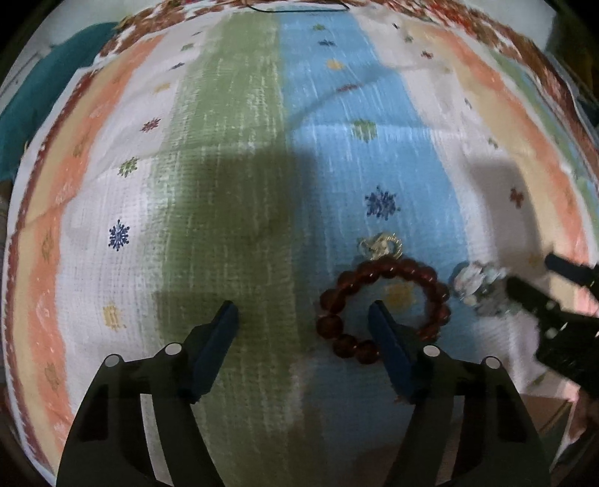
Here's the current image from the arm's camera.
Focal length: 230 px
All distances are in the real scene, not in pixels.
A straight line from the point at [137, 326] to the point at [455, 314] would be 196 millimetres long.
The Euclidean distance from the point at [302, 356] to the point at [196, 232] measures 93 millimetres.
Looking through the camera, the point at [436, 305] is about 116 millimetres away.
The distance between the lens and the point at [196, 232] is 128 millimetres.
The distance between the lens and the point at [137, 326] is 108 millimetres.
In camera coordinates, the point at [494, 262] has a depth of 122 millimetres.
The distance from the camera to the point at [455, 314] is 116 millimetres.
